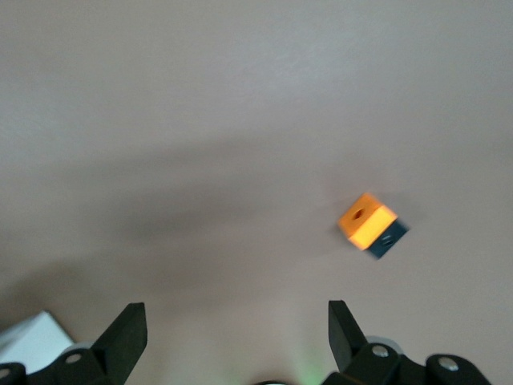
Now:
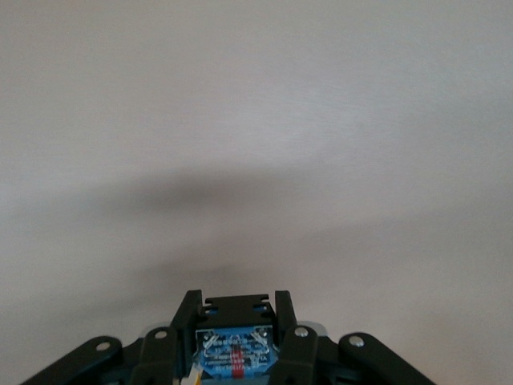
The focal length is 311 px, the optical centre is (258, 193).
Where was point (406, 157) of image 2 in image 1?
[342, 67]
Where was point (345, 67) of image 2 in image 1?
[314, 19]
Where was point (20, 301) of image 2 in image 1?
[154, 135]
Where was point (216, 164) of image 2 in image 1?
[250, 67]
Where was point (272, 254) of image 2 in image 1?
[276, 114]
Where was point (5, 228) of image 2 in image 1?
[147, 97]
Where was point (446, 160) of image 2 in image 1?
[361, 68]
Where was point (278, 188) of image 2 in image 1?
[279, 81]
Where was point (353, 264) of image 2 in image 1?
[314, 120]
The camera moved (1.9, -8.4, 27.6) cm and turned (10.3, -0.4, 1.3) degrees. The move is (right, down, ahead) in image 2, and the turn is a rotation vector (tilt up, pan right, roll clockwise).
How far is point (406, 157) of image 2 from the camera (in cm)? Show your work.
Same point in image 1: (342, 67)
Lens distortion: small
Corrected for the turn = (342, 67) rotated by (-10.3, 0.4, -1.3) degrees = (338, 126)
Disparity in x = 338 - 406 = -68 px
Pixels from centre = 338 - 258 = 80 px
Depth = (focal length · move right - pixels from centre · move ahead) / disparity = (311 · 1.9 - 80 · 27.6) / (-68) = (590.9 - 2208) / (-68) = -1617.1 / (-68) = 23.8 cm
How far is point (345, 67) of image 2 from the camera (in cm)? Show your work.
Same point in image 1: (314, 19)
Lens distortion: small
Corrected for the turn = (314, 19) rotated by (-10.3, 0.4, -1.3) degrees = (309, 85)
Disparity in x = 309 - 345 = -36 px
Pixels from centre = 309 - 258 = 51 px
Depth = (focal length · move right - pixels from centre · move ahead) / disparity = (311 · 1.9 - 51 · 27.6) / (-36) = (590.9 - 1407.6) / (-36) = -816.7 / (-36) = 22.7 cm
